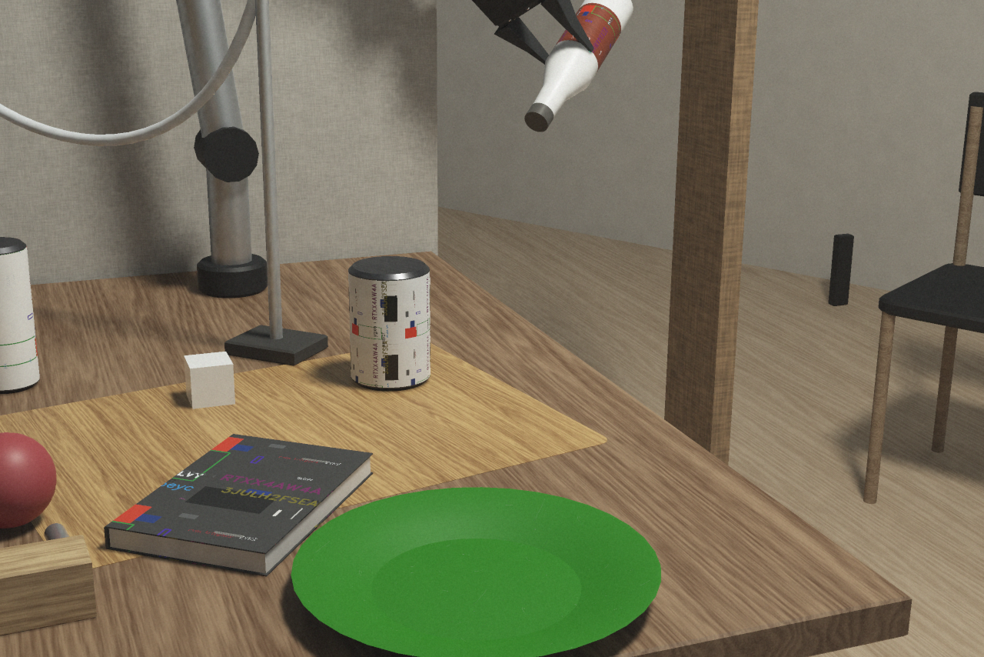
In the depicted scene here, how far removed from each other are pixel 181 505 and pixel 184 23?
2.203 ft

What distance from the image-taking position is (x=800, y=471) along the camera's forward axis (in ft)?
10.010

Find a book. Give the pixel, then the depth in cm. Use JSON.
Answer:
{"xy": [241, 504], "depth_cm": 93.4}

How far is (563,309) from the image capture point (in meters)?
4.293

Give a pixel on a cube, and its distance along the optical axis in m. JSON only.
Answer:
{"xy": [209, 380], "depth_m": 1.158}

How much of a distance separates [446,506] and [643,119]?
4.223 m

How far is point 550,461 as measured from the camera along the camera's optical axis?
1055 mm

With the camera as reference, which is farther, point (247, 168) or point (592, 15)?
point (592, 15)

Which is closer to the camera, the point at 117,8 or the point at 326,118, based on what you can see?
the point at 117,8

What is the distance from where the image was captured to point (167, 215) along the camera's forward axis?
5.201ft

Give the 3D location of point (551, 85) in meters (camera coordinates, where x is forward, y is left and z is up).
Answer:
(1.559, -0.070, 0.285)

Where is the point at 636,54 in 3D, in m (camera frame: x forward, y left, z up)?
(4.973, -0.540, 1.027)

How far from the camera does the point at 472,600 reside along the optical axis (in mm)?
833

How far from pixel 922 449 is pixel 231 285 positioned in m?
2.179

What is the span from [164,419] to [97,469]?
0.364ft

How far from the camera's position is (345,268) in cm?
162.3

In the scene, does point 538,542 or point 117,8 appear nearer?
point 538,542

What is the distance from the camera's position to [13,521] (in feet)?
2.995

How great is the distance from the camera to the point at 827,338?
402.4 cm
